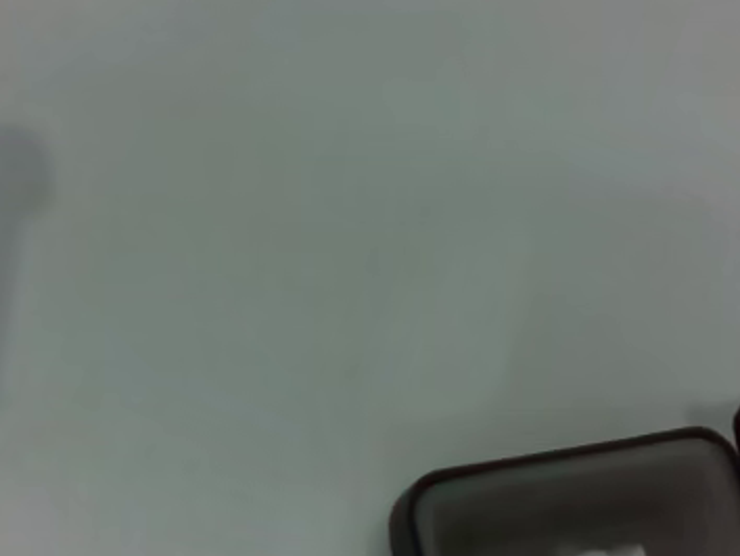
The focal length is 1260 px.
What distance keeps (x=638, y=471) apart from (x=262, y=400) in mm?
76

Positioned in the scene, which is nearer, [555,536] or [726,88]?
[555,536]

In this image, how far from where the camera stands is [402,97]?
0.292m

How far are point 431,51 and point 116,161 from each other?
0.262ft

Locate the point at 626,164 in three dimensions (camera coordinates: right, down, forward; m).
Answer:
(0.059, -0.026, 0.301)

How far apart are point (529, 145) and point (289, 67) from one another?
58mm

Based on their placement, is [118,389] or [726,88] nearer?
[118,389]

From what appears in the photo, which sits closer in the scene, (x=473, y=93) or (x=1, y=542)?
(x=1, y=542)

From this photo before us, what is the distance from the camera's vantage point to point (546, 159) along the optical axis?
296 millimetres

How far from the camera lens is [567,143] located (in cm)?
29.9

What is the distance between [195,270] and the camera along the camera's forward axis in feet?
0.862

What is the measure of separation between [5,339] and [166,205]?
0.045m

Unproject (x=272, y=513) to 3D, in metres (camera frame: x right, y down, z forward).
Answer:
(-0.019, 0.046, 0.247)

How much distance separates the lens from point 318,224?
10.78 inches

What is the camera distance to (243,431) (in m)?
0.252

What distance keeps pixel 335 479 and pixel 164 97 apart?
0.300ft

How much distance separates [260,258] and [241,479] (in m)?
0.048

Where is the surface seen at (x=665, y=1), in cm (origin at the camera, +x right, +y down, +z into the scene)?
(7.3, -6.8, 32.3)

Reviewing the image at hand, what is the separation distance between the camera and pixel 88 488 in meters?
0.240

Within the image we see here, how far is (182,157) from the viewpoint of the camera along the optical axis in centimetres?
27.2

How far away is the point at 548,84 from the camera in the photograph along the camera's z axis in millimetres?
304
